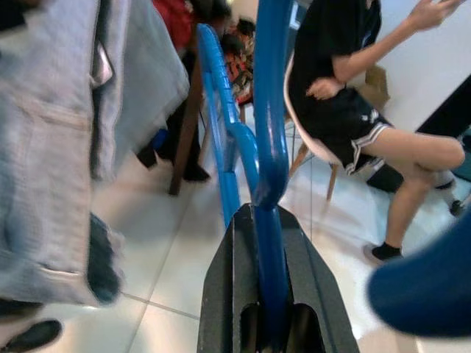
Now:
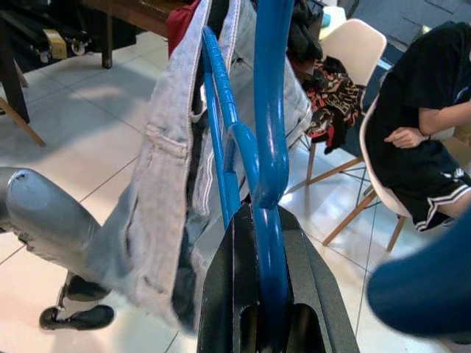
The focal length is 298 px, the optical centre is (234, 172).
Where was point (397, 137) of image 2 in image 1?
[316, 89]
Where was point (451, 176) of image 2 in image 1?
[368, 118]
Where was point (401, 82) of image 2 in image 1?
[312, 35]
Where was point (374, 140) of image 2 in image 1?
[297, 96]
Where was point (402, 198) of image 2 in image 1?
[331, 147]
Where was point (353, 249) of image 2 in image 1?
[297, 205]
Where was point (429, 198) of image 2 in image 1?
[353, 142]
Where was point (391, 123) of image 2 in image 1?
[309, 76]
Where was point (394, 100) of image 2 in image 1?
[309, 53]
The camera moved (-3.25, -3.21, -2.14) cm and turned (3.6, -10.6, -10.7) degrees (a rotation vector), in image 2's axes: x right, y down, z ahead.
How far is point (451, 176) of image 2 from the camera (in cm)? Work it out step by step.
Same point in image 1: (368, 118)
Lens distortion: small
With the camera's turn undone = (368, 118) rotated by (-3.6, 10.6, 10.7) degrees = (447, 166)
Shift in y = 166 − 176 = -10 px
Pixels from centre = 166 − 172 = -6 px
Depth = (focal length × move down − pixels from centre × move ahead) / shift = (298 × (-3.21) − (-6) × (-2.14)) / (-10) = (-956.58 − 12.84) / (-10) = -969.42 / (-10) = 96.9 cm
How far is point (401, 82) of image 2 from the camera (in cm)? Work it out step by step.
Same point in image 1: (312, 35)
Lens distortion: small
With the camera's turn undone = (312, 35) rotated by (-3.6, 10.6, 10.7) degrees = (396, 70)
Shift in y = 70 − 82 = -12 px
Pixels from centre = 70 − 172 = -102 px
Depth = (focal length × move down − pixels from centre × move ahead) / shift = (298 × (-3.21) − (-102) × (-2.14)) / (-12) = (-956.58 − 218.28) / (-12) = -1174.86 / (-12) = 97.9 cm
